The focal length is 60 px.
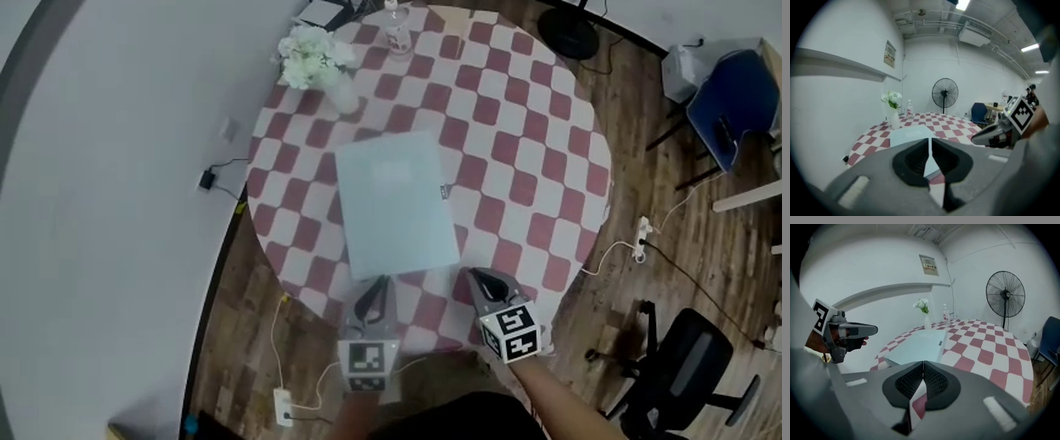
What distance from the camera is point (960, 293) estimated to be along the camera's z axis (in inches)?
54.08

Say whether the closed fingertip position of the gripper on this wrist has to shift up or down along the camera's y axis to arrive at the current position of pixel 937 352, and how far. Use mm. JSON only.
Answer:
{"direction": "down", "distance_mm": 32}

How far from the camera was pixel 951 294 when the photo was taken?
4.874 feet

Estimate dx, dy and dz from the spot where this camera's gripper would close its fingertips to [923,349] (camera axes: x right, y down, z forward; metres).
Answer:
(0.004, 0.029, 0.161)

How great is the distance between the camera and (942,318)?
1539 mm

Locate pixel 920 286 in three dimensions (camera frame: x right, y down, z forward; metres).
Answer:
(-0.084, -0.912, 1.176)

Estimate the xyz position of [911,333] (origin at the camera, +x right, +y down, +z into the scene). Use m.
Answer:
(-0.132, 0.032, 0.668)

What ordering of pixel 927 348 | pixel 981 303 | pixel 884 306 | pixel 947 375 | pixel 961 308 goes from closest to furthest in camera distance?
pixel 947 375 < pixel 927 348 < pixel 884 306 < pixel 981 303 < pixel 961 308

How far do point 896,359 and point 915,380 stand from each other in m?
0.196

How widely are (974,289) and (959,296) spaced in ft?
1.391

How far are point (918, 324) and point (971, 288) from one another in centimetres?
148.7

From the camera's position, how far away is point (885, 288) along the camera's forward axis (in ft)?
2.732

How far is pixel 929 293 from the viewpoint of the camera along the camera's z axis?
4.328 ft

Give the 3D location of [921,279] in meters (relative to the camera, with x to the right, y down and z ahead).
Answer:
(-0.052, -0.948, 1.002)

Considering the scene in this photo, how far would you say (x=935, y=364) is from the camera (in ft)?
0.297

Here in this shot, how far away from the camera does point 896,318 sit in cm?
105.9

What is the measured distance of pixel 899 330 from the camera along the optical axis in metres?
1.116

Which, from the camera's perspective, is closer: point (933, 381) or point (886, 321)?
point (933, 381)

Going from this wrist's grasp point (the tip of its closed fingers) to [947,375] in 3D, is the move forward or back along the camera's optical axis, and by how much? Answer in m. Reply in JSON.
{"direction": "back", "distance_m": 0.049}

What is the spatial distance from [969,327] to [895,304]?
3.644 feet

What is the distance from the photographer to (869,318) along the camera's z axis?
0.824m

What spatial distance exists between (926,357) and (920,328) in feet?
1.908

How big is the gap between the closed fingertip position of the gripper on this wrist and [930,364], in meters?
0.022

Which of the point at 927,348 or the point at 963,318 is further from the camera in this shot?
the point at 963,318

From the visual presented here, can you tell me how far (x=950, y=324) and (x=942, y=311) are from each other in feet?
3.215

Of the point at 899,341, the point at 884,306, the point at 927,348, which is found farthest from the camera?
the point at 884,306

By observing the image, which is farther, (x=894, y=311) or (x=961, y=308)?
(x=961, y=308)
